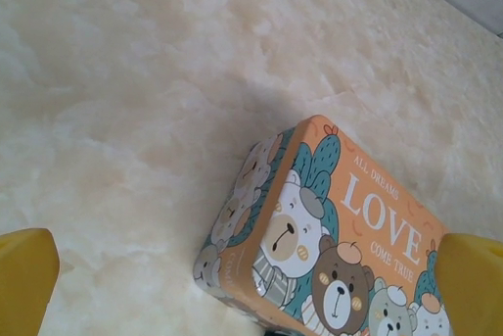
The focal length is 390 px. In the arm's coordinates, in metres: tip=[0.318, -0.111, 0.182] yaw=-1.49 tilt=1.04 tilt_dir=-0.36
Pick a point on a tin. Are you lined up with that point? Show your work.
Tin: at (348, 245)
Where the gripper would land if lowered straight down: (73, 272)
Offset right in the image ≈ 0.147 m
Offset up in the image ≈ 0.018 m
Image right, in the arm's axes = (cos(yaw), sin(yaw)) = (cos(-1.49), sin(-1.49)) = (0.081, -0.997)
Image up, in the arm's axes = (-sin(yaw), cos(yaw)) = (0.997, 0.081)
Move = offset right × image right + offset up × image up = 0.147 × (0.081, -0.997) + 0.018 × (0.997, 0.081) = (0.030, -0.145) m
Goal = tip + move = (0.318, -0.111) + (0.030, -0.145) = (0.348, -0.256) m
Distance to move = √(0.030² + (-0.145)²) = 0.148 m
Lined up (within 0.02 m)? 0.148 ≥ 0.02, so no
